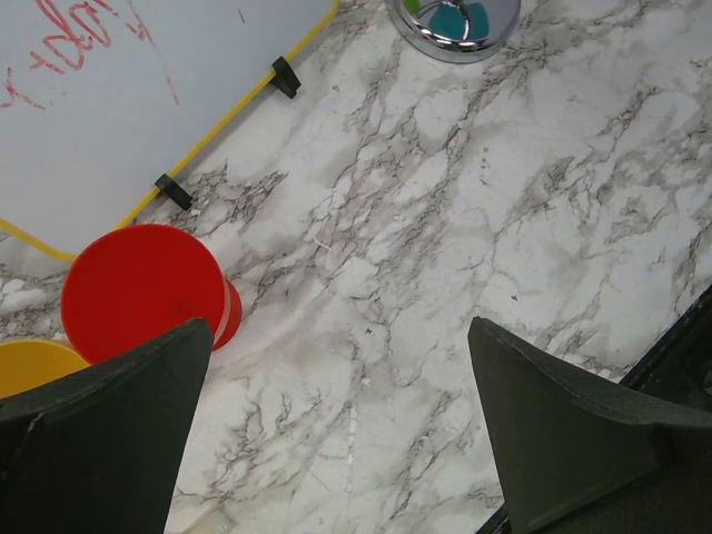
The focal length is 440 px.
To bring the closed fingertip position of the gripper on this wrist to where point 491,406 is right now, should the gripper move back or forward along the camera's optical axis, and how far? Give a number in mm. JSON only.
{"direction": "back", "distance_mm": 22}

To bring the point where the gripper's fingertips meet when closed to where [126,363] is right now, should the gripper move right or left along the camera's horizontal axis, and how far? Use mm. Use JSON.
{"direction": "left", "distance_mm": 48}

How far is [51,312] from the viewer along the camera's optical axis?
1.228 feet

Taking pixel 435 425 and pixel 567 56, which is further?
pixel 567 56

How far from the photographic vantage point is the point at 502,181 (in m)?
0.454

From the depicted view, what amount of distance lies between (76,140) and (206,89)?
11.0 centimetres

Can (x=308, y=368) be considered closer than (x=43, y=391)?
No

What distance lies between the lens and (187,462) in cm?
37.6

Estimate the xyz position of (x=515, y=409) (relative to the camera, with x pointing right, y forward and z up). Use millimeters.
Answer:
(39, 108, -34)

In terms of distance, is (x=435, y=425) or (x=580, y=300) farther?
(x=580, y=300)

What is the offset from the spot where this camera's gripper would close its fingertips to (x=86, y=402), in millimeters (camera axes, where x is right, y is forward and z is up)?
(-45, -67, -6)

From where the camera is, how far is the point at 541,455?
0.093 meters

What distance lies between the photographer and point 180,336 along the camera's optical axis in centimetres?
12.6

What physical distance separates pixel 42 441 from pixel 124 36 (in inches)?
13.01

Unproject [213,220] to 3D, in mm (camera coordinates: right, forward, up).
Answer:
(-136, 404, 48)

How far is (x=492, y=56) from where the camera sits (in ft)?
1.541

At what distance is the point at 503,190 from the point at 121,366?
0.422 meters

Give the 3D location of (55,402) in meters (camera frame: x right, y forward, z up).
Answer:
(-0.056, 0.079, -0.024)

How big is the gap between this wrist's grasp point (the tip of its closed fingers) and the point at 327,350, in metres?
0.264

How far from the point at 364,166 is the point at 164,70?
19.1 cm

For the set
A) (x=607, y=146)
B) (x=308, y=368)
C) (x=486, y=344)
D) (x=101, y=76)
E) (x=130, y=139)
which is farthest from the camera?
(x=607, y=146)

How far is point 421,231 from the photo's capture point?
0.434m

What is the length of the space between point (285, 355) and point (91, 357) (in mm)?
189

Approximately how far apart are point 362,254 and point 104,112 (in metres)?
0.240

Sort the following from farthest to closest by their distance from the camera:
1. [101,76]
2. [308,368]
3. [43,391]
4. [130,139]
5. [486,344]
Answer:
[308,368]
[130,139]
[101,76]
[486,344]
[43,391]

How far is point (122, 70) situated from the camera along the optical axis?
0.318 meters

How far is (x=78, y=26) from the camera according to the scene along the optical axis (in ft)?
0.949
